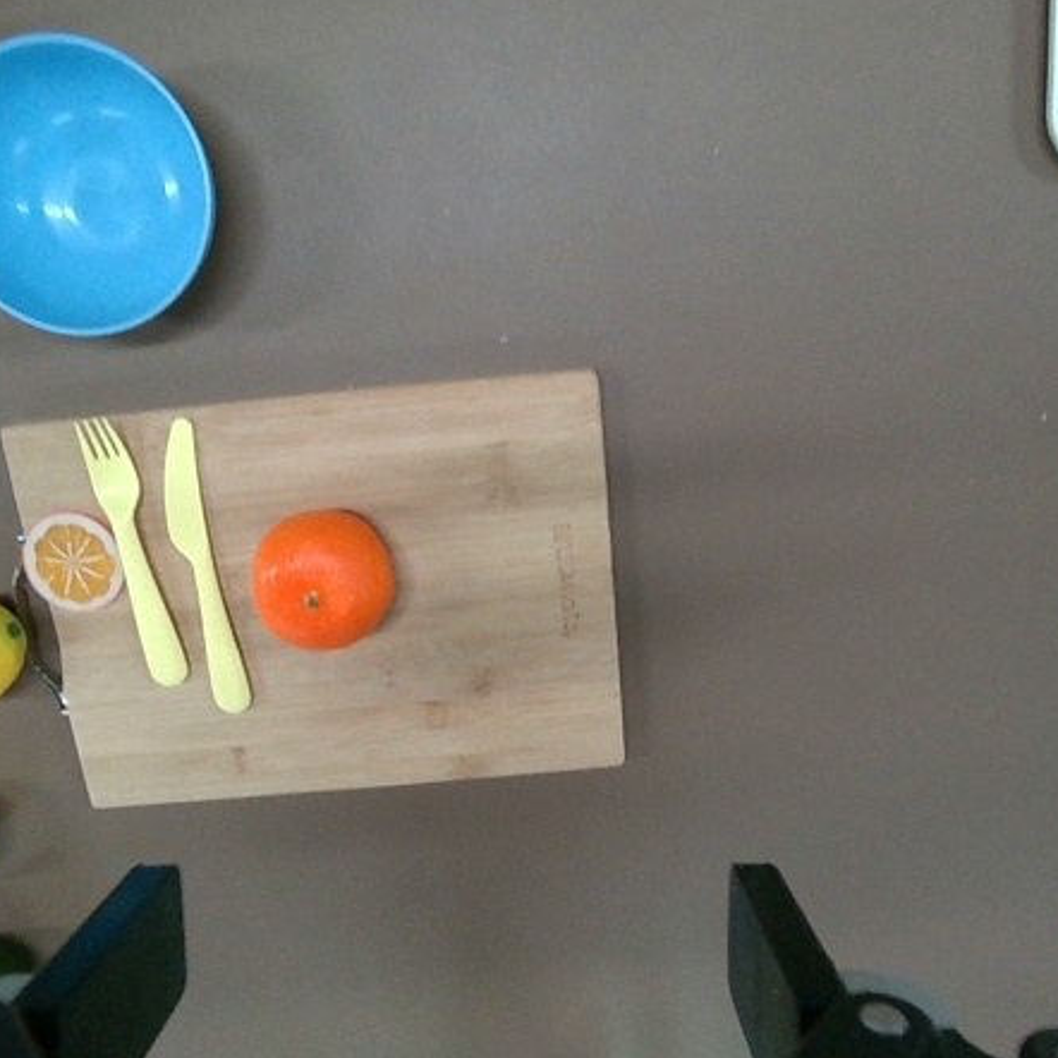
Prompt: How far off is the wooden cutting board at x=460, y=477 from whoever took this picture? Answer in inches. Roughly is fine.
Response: 20in

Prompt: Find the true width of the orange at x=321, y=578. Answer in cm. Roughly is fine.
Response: 7cm

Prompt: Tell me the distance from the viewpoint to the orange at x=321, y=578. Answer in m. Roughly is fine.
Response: 0.47m

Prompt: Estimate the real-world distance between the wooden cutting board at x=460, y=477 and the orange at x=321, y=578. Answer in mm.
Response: 97mm

